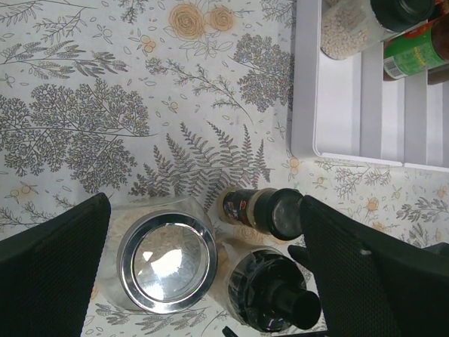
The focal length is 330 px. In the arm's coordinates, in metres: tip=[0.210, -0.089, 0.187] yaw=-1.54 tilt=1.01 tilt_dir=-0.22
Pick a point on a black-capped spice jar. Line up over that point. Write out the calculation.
Black-capped spice jar: at (259, 208)
Where the gripper would land: (139, 193)
Error right in the image ~ 0.083 m
Error up in the image ~ -0.012 m
Image right, in the arm's axes = (cos(yaw), sin(yaw)) = (cos(-1.54), sin(-1.54)) = (0.031, -1.000)
Image up, in the arm's axes = (-sin(yaw), cos(yaw)) = (1.000, 0.031)
Move = error right * image right + error up * image up = 0.083 * (0.031, -1.000) + (-0.012) * (1.000, 0.031) = (-0.009, -0.083) m
Target = tip + move = (0.210, -0.089) + (-0.009, -0.083) = (0.201, -0.172) m
Distance to move = sqrt((-0.009)**2 + (-0.083)**2) = 0.083 m
Lined up to begin with (within 0.02 m)? 0.083 >= 0.02, so no
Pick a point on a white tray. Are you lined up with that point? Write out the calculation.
White tray: at (367, 119)
Where the gripper would land: (139, 193)
Error right in the image ~ 0.282 m
Error up in the image ~ 0.092 m
Image right, in the arm's axes = (cos(yaw), sin(yaw)) = (cos(-1.54), sin(-1.54)) = (0.031, -1.000)
Image up, in the arm's axes = (-sin(yaw), cos(yaw)) = (1.000, 0.031)
Move = error right * image right + error up * image up = 0.282 * (0.031, -1.000) + 0.092 * (1.000, 0.031) = (0.101, -0.279) m
Target = tip + move = (0.210, -0.089) + (0.101, -0.279) = (0.311, -0.368) m
Distance to move = sqrt(0.101**2 + (-0.279)**2) = 0.297 m
Lined up (within 0.02 m)? 0.297 >= 0.02, so no
